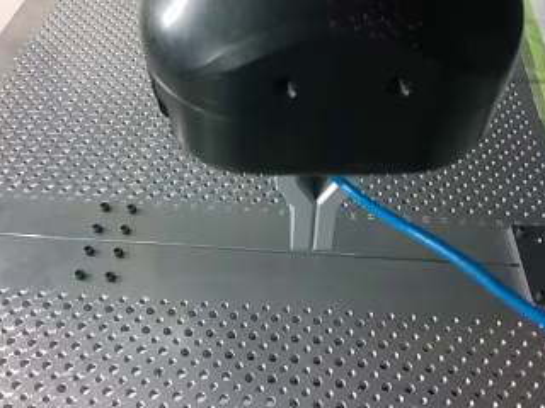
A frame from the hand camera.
Please give distance of point (x=223, y=269) from point (x=280, y=215). I need it in cm. Format: JSON -> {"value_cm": 9.3}
Okay, how far behind point (x=48, y=383) does point (x=223, y=269) sit? I need it in cm. Format: JSON -> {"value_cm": 8.1}
From this vantage point, how far off is point (x=472, y=359)? I need it in cm. Format: JSON -> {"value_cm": 46.5}
Out of point (x=477, y=213) and point (x=67, y=356), which one is the farther away? Format: JSON -> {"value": "point (x=477, y=213)"}
